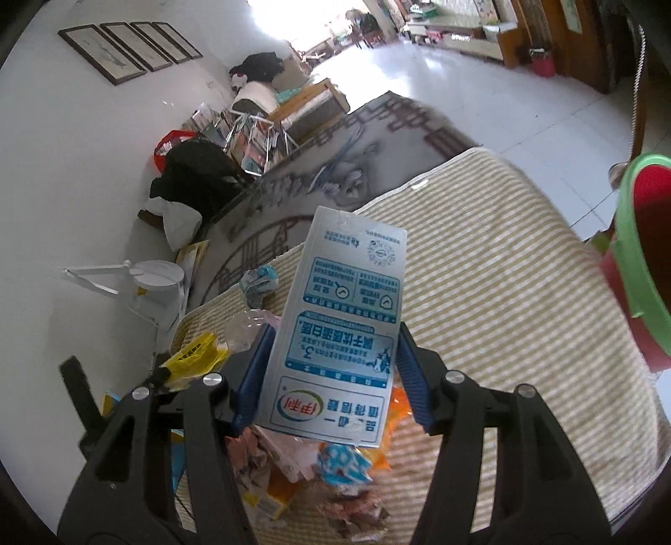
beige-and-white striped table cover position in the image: 495,293
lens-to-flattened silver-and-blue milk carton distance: 103 mm
